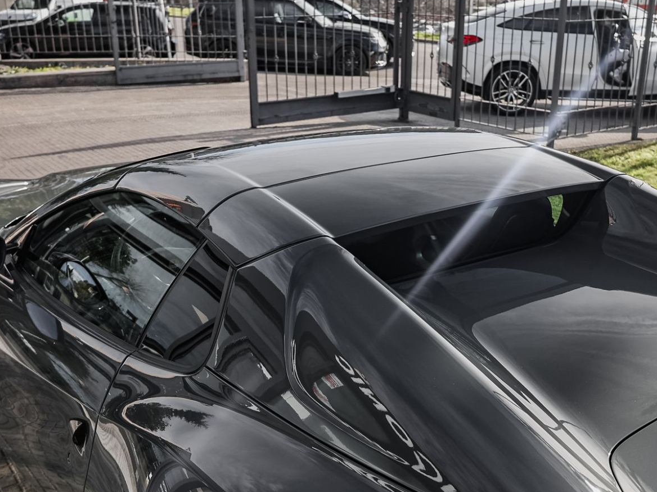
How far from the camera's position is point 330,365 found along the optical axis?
1740 mm

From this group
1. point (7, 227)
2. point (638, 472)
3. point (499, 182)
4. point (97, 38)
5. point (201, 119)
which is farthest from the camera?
point (97, 38)

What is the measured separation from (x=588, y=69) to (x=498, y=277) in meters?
9.93

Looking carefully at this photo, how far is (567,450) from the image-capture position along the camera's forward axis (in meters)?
1.55

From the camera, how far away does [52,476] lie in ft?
8.49

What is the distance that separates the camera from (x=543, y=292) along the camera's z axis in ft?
7.30

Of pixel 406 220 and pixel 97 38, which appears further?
pixel 97 38

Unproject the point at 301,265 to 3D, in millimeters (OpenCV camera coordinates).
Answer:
(-65, 47, 1923)

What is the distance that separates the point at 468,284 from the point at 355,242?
367 millimetres

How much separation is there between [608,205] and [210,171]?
1.31 m

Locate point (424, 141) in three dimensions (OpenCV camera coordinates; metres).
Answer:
(0.35, -0.38, 2.90)

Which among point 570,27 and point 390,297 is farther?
point 570,27

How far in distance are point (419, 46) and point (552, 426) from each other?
1148cm

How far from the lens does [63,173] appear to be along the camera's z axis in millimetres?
4642

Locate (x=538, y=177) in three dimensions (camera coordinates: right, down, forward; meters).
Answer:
(0.68, -0.22, 2.58)

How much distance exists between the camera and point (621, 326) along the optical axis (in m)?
2.08

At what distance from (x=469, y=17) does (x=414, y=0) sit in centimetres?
94

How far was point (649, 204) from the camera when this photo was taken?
2.63 metres

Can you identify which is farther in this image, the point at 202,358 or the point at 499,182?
the point at 499,182

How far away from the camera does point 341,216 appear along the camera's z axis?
2.18 metres

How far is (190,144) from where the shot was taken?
1080 centimetres

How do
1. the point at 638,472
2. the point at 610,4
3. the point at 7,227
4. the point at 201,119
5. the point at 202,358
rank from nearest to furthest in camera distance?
the point at 638,472 → the point at 202,358 → the point at 7,227 → the point at 610,4 → the point at 201,119

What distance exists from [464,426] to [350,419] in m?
0.25
